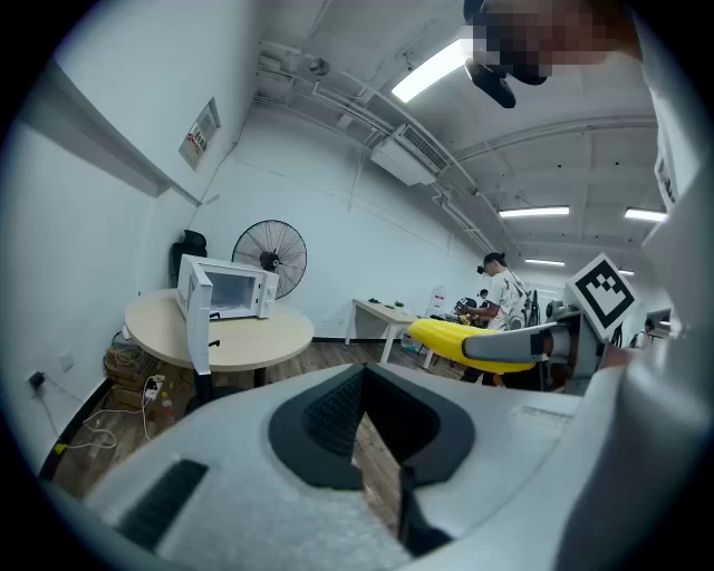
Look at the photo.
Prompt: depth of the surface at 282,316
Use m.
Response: 0.981 meters

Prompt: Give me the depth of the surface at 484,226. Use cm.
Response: 360.2 centimeters

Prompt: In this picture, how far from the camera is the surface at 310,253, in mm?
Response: 2138 millimeters

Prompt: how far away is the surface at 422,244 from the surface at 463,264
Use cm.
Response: 179.6 centimeters

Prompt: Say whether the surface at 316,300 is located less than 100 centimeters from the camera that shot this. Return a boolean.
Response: false

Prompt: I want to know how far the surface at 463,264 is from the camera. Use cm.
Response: 405.3 centimeters

